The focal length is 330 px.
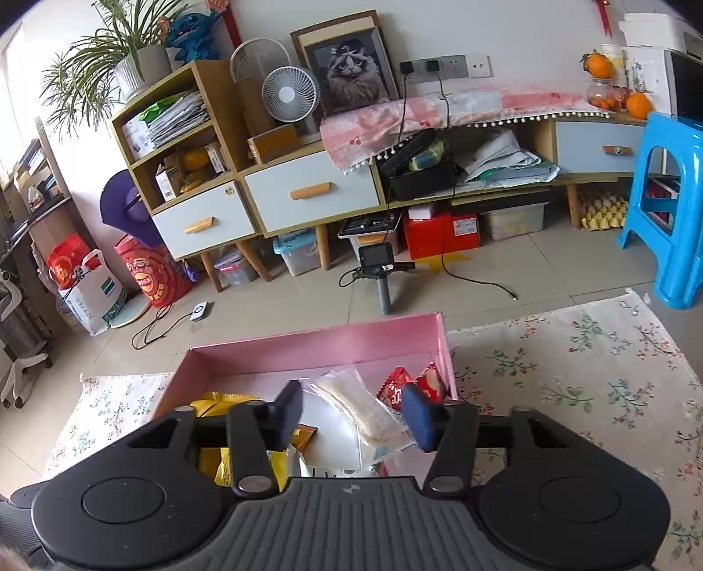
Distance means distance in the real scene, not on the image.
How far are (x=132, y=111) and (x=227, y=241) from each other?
1.978ft

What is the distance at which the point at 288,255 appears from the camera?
1.09 metres

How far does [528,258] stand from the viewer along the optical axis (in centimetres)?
87.3

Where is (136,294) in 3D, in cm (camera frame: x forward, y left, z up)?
(148.3, 117.3, 8.3)

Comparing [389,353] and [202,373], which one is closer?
[389,353]

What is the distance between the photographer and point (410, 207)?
95.0 centimetres

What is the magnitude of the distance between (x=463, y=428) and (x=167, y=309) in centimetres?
143.2

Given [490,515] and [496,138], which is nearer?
[490,515]

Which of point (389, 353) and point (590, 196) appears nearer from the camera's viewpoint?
point (389, 353)

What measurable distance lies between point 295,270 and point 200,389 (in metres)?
0.85

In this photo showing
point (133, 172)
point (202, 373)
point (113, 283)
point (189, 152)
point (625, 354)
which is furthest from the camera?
point (113, 283)

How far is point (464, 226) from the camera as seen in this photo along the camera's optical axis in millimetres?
934

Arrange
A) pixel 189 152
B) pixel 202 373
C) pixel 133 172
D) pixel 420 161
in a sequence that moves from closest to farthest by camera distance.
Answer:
pixel 202 373 → pixel 420 161 → pixel 133 172 → pixel 189 152

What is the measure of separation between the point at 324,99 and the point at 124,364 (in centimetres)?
123.3

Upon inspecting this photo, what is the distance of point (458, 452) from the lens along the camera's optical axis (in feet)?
0.22

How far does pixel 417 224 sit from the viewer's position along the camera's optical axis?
3.092 feet

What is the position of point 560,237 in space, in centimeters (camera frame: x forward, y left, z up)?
(90.1, -68.2, 24.0)

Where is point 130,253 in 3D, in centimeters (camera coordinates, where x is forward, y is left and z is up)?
(112.1, 93.4, 23.9)

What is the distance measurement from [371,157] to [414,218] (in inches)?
9.30

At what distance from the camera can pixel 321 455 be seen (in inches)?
9.11

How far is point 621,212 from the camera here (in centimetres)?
85.2

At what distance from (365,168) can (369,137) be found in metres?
0.09

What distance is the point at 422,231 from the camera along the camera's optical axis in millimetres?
952
